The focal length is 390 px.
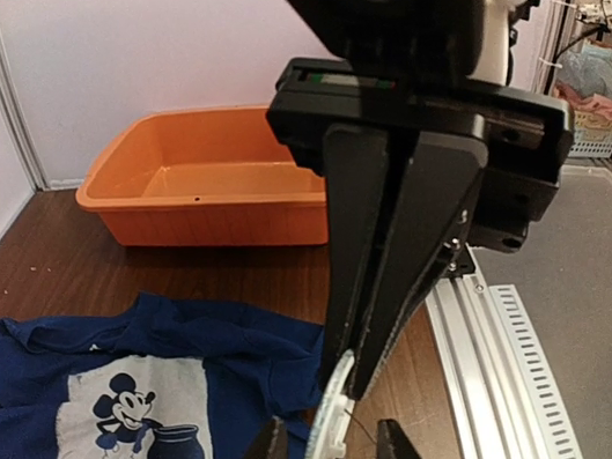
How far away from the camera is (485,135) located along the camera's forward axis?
10.0cm

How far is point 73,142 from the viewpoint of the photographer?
2.244ft

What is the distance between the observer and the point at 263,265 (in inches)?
19.93

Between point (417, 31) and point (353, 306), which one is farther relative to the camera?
point (353, 306)

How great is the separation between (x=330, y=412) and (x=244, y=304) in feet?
1.19

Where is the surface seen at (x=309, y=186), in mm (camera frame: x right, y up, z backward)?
(6, 70, -634)

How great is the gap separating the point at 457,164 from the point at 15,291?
2.021 feet

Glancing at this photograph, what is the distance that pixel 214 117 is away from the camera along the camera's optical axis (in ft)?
2.11

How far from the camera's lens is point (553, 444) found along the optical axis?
11.53 inches

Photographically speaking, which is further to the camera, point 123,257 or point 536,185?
point 123,257

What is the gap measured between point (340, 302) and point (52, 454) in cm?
39.3

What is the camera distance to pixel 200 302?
17.52 inches

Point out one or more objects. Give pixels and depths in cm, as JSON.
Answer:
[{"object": "brooch", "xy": [329, 431], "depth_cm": 9.1}]

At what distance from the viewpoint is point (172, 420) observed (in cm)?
33.9

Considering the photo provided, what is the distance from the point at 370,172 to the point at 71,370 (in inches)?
17.04

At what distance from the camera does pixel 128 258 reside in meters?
0.52

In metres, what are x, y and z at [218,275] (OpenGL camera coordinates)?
(-0.114, -0.059, -0.493)

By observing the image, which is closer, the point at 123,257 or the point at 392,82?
the point at 392,82
